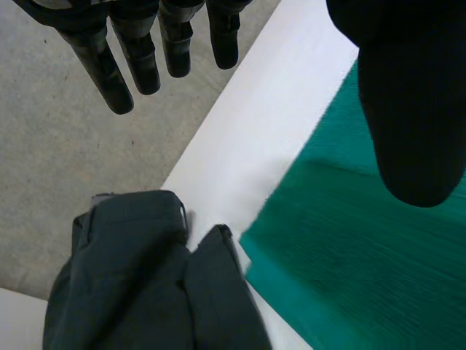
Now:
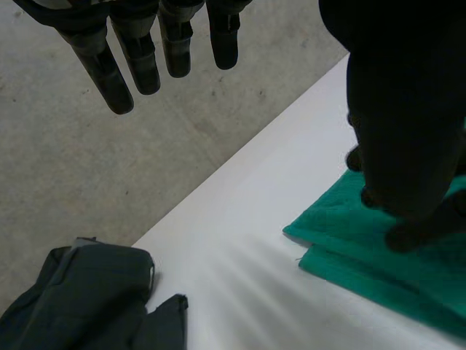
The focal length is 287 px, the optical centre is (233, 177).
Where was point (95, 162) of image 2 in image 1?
[88, 119]
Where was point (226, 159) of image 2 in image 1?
[228, 79]
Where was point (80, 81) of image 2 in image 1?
[35, 27]
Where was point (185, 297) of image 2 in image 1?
[225, 225]
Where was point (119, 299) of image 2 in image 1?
[155, 246]
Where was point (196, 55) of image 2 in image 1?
out of view
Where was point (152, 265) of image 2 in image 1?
[181, 205]
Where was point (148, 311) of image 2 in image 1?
[191, 250]
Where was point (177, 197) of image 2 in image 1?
[187, 135]
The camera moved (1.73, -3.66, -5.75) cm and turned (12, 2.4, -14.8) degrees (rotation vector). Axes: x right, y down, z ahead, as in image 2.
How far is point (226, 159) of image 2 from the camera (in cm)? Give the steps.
Same point in image 1: (228, 79)
Lens distortion: small
Corrected for the turn = (228, 79) rotated by (-12, -2.4, 14.8) degrees = (233, 142)
Parallax in y = 142 - 159 = -17 px
Pixels from centre = 142 - 177 = -35 px
Depth = (focal length * move down - pixels from centre * move ahead) / parallax = (287 * (-3.66) - (-35) * (-5.75)) / (-17) = (-1050.42 - 201.25) / (-17) = -1251.67 / (-17) = 73.6 cm
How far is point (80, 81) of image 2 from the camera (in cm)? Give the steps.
Same point in image 1: (35, 27)
Lens distortion: small
Corrected for the turn = (35, 27) rotated by (-12, -2.4, 14.8) degrees = (72, 51)
Parallax in y = 51 - 81 = -30 px
Pixels from centre = 51 - 177 = -126 px
Depth = (focal length * move down - pixels from centre * move ahead) / parallax = (287 * (-3.66) - (-126) * (-5.75)) / (-30) = (-1050.42 - 724.5) / (-30) = -1774.92 / (-30) = 59.2 cm
